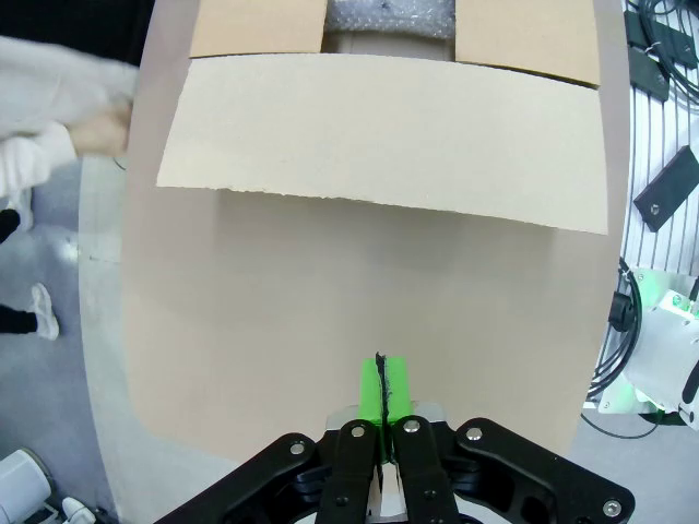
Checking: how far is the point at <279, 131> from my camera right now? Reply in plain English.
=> From the lens, the point at <279, 131> is about 27.3 cm away.
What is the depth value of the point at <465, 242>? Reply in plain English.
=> In camera coordinates, the point at <465, 242> has a depth of 38.8 cm.
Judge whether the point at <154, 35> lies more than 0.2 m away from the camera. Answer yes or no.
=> Yes
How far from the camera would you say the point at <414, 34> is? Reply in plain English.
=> From where the picture was taken, the point at <414, 34> is about 33.1 cm away.
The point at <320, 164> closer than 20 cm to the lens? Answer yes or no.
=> No
